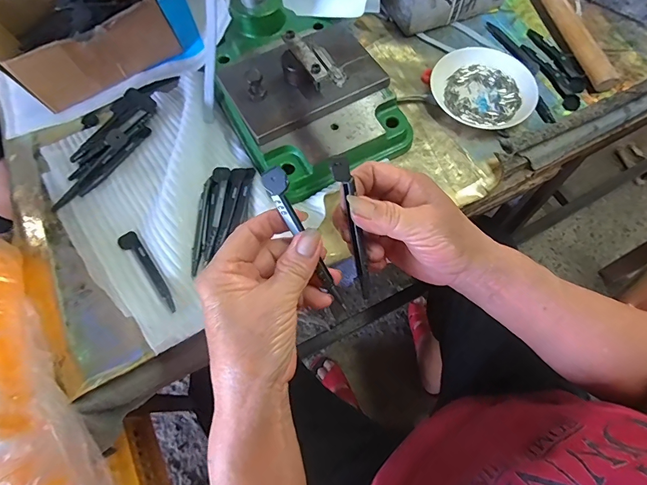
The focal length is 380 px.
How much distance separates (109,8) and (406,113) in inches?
13.61

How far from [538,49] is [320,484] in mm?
552

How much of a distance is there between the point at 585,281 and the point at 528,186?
1.987ft

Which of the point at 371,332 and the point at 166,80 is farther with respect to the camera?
the point at 371,332

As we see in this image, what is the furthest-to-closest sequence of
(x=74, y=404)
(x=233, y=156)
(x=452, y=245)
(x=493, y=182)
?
(x=233, y=156), (x=493, y=182), (x=74, y=404), (x=452, y=245)

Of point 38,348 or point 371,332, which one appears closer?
point 38,348

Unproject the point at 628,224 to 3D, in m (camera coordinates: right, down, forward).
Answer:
(0.774, -0.047, 0.887)

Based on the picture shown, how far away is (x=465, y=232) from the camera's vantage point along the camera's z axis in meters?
0.252

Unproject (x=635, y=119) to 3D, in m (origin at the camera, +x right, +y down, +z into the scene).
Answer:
(0.370, -0.146, 0.409)

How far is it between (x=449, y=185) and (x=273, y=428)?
275 millimetres

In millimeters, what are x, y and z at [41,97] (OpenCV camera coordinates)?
(-285, -150, 422)

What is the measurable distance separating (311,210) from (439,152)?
152 mm

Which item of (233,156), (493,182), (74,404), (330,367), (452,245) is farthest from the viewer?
(330,367)

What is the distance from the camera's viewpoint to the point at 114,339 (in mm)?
348

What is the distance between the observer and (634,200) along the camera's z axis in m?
0.915

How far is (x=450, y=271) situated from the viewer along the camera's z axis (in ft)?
0.849

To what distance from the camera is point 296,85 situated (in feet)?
1.255

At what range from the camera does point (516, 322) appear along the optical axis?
0.952 feet

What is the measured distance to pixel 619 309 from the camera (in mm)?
283

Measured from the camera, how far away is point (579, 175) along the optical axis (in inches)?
37.92

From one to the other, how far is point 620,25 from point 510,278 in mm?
438

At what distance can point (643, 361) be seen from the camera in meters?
0.259

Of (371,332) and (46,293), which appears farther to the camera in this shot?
(371,332)
